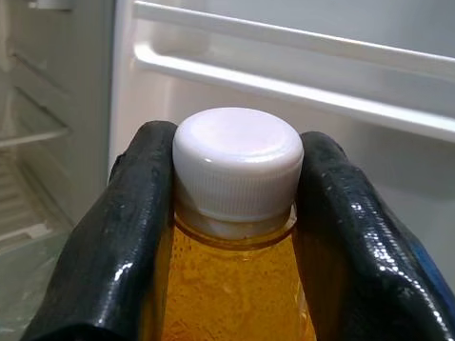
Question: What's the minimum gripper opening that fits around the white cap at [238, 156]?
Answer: 2.6 cm

